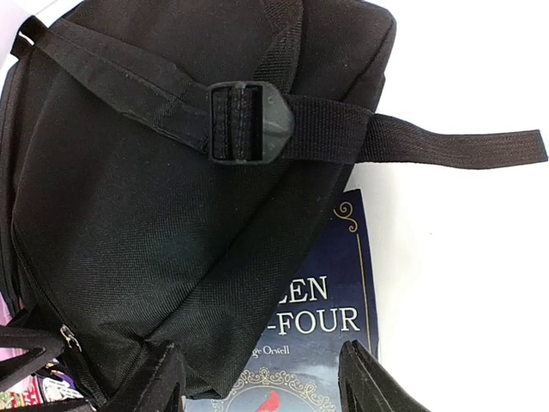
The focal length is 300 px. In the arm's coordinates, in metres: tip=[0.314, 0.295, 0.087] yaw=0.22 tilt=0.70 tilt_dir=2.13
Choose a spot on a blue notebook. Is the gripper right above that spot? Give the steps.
Blue notebook: pixel (327, 309)
Going straight down, the gripper lands at: (305, 318)
Gap right in the image ≈ 0.012 m
Gap up in the image ≈ 0.005 m
Image right, in the arm's axes = (cos(yaw), sin(yaw)) = (cos(0.22), sin(0.22)) = (0.976, 0.218)
Image up, in the arm's axes = (-sin(yaw), cos(yaw)) = (-0.218, 0.976)
Move = gap right · image right + gap up · image up = 0.012 · (0.976, 0.218) + 0.005 · (-0.218, 0.976) = (0.011, 0.007) m
Target = tip + move = (0.314, 0.295) + (0.011, 0.007) = (0.325, 0.302) m
Length of the move = √(0.011² + 0.007²) = 0.013 m
Lined up (within 0.02 m)? 0.013 < 0.02, so yes
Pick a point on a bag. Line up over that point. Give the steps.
Bag: pixel (176, 133)
Going straight down, the gripper lands at: (305, 318)
Gap right in the image ≈ -0.057 m
Gap up in the image ≈ 0.098 m
Image right, in the arm's axes = (cos(yaw), sin(yaw)) = (cos(0.22), sin(0.22)) = (0.976, 0.218)
Image up, in the arm's axes = (-sin(yaw), cos(yaw)) = (-0.218, 0.976)
Move = gap right · image right + gap up · image up = -0.057 · (0.976, 0.218) + 0.098 · (-0.218, 0.976) = (-0.077, 0.083) m
Target = tip + move = (0.314, 0.295) + (-0.077, 0.083) = (0.237, 0.378) m
Length of the move = √((-0.077)² + 0.083²) = 0.113 m
Lined up already (within 0.02 m)? 0.113 ≥ 0.02, so no
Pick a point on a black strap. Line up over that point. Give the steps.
Black strap: pixel (153, 93)
Going straight down, the gripper lands at: (305, 318)
Gap right in the image ≈ -0.078 m
Gap up in the image ≈ 0.128 m
Image right, in the arm's axes = (cos(yaw), sin(yaw)) = (cos(0.22), sin(0.22)) = (0.976, 0.218)
Image up, in the arm's axes = (-sin(yaw), cos(yaw)) = (-0.218, 0.976)
Move = gap right · image right + gap up · image up = -0.078 · (0.976, 0.218) + 0.128 · (-0.218, 0.976) = (-0.104, 0.108) m
Target = tip + move = (0.314, 0.295) + (-0.104, 0.108) = (0.210, 0.403) m
Length of the move = √((-0.104)² + 0.108²) = 0.150 m
Lined up already (within 0.02 m)? 0.150 ≥ 0.02, so no
